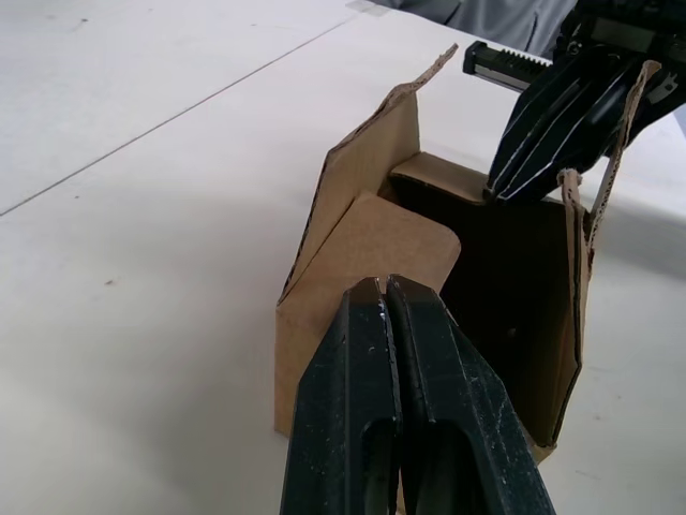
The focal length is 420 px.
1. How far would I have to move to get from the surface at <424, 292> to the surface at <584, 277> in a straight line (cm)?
4.5 cm.
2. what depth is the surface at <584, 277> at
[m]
0.098 m.
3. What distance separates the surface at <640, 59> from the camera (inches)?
5.6 in.
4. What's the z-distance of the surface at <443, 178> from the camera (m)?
0.144 m.
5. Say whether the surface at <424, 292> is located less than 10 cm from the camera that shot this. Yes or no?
Yes.
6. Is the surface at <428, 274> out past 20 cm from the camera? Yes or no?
No.
